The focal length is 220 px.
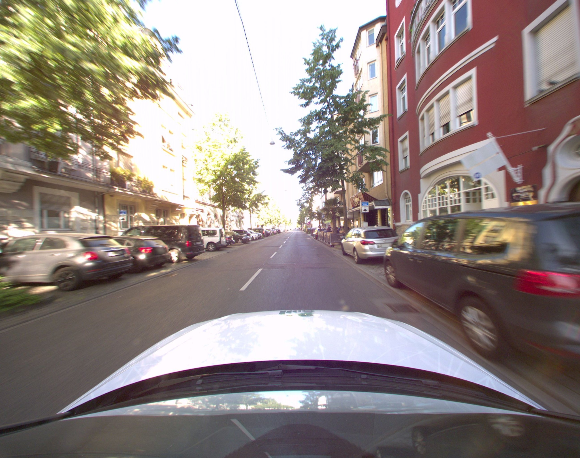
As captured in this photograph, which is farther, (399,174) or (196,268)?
(399,174)

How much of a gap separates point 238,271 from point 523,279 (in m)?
7.21

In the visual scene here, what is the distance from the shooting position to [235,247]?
63.0 ft

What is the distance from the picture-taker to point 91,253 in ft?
20.6

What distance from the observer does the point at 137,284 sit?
6675 mm

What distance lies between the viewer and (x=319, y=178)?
14145 millimetres

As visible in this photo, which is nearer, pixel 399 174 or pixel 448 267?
pixel 448 267

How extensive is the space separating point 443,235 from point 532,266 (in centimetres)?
127

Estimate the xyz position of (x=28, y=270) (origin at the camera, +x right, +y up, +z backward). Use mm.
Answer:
(-7374, -1161, -6018)

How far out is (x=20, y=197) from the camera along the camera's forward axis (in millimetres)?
9847

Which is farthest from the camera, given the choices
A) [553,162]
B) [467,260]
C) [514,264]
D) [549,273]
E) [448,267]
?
[553,162]

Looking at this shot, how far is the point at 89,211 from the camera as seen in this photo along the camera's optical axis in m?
13.1

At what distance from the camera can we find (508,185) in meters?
7.37

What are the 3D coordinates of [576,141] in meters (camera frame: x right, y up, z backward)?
(7.53, 2.26, -5.78)

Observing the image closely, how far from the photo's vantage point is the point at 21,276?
6.02 meters

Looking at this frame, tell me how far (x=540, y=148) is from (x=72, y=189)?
20534 millimetres

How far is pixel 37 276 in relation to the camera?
6031mm

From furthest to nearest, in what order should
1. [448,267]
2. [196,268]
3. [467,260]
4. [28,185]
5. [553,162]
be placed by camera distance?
[28,185], [196,268], [553,162], [448,267], [467,260]

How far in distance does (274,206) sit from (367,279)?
5839 cm

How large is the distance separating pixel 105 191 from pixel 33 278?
9956 millimetres

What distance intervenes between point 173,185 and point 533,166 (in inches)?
949

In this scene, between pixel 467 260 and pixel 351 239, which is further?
pixel 351 239

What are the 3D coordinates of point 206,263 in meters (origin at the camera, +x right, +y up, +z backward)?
(-4.30, -1.71, -10.63)
